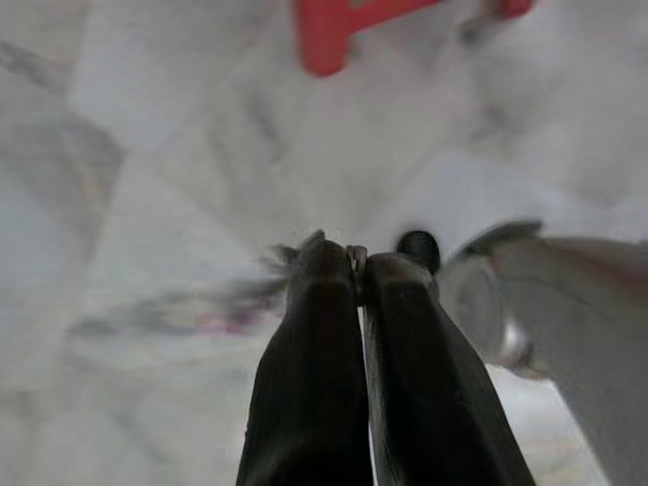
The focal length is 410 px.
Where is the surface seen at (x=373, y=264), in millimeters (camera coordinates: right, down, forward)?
(10, 4, 87)

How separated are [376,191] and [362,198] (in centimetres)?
2.2

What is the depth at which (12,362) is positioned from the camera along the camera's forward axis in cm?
77.5

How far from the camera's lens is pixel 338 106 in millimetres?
588

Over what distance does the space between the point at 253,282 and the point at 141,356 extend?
0.249m

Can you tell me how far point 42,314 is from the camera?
2.453 feet

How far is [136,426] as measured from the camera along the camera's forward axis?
741 mm

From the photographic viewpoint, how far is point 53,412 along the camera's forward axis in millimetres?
775

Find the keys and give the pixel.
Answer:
[356,259]

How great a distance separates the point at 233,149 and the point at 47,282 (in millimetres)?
440

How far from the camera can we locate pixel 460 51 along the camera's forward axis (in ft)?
1.860

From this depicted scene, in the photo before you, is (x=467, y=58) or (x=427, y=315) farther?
(x=467, y=58)

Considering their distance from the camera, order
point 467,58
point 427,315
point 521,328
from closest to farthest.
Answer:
point 427,315 < point 521,328 < point 467,58

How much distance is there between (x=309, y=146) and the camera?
60.1 centimetres

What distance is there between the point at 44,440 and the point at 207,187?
0.611 m

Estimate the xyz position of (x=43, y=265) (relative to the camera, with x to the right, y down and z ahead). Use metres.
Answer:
(-0.511, 0.038, 0.733)

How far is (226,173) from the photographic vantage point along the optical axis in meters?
0.618

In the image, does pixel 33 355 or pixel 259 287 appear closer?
pixel 259 287
